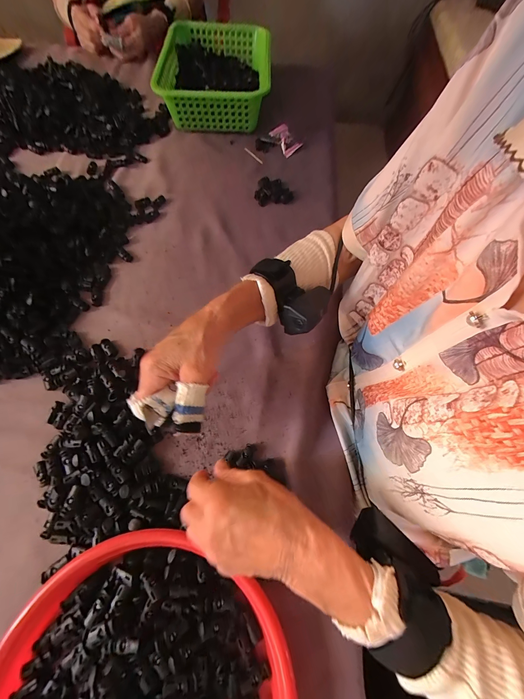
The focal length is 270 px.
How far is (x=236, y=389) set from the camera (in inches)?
14.19

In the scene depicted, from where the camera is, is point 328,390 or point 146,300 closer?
point 328,390

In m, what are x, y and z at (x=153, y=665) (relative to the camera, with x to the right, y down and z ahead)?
(-0.091, 0.263, 0.227)

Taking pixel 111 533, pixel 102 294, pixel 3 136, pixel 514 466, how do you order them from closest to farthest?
pixel 514 466 < pixel 111 533 < pixel 102 294 < pixel 3 136

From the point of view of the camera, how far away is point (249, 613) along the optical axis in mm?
261

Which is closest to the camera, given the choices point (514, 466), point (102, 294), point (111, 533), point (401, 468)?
point (514, 466)

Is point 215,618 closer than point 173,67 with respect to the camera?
Yes

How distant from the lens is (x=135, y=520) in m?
0.28

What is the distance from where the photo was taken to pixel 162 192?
0.49m

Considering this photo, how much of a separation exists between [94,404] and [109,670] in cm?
23.1

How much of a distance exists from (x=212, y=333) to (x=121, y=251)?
29.2 cm

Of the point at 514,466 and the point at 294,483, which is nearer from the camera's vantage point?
the point at 514,466

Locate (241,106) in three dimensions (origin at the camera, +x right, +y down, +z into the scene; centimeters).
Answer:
(-3.9, -46.8, 52.5)

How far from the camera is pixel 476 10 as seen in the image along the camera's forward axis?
3.325ft

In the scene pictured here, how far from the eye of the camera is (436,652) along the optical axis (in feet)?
0.55

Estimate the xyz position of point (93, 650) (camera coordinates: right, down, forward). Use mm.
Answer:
(-144, 258, 233)

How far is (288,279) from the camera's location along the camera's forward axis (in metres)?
0.30

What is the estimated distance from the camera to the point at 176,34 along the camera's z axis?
58.0 cm

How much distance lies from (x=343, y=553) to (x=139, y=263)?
44.6cm

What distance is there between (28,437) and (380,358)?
415 millimetres

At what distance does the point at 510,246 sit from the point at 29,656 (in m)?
0.49

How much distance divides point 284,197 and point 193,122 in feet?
0.87

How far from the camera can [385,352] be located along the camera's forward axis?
28.5cm
